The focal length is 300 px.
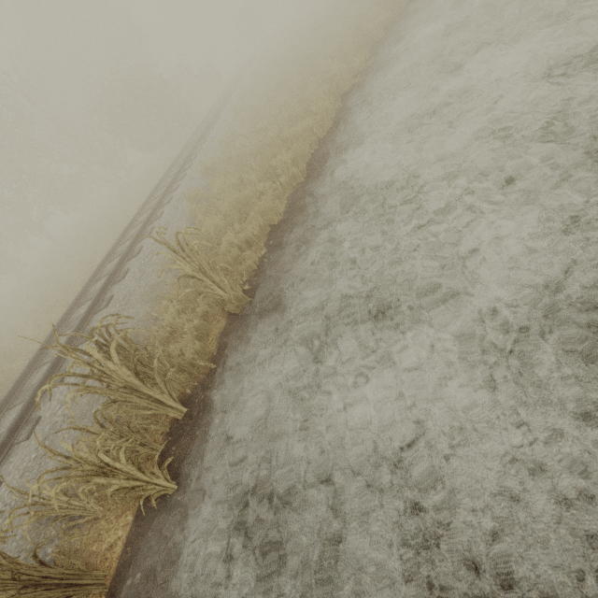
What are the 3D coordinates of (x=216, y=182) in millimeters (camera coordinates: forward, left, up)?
(8805, 2435, 3426)

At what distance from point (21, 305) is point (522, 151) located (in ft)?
77.9

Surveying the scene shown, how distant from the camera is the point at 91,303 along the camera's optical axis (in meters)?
7.15

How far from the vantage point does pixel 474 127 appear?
491cm

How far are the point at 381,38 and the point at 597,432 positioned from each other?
45.7 ft

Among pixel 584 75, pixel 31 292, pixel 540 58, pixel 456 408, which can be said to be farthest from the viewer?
pixel 31 292

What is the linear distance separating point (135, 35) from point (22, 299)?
98.2 ft

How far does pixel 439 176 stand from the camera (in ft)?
15.2

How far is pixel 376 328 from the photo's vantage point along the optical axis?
3.56 meters

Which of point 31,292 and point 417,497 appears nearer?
point 417,497

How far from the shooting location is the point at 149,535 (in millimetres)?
3406

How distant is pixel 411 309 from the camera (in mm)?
3457

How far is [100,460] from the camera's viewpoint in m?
3.01

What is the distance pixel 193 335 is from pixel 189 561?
296cm

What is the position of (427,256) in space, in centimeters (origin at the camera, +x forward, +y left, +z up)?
(382, -164, 54)

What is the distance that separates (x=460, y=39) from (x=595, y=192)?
6.79 m

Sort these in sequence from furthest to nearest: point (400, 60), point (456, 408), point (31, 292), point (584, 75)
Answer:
1. point (31, 292)
2. point (400, 60)
3. point (584, 75)
4. point (456, 408)

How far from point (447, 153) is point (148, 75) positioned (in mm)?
31847

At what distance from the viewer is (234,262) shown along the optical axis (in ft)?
18.9

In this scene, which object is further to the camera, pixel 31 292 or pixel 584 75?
pixel 31 292

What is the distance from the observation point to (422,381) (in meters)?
2.91

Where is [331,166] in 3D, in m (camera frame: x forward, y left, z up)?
(6.79, -0.73, 3.00)
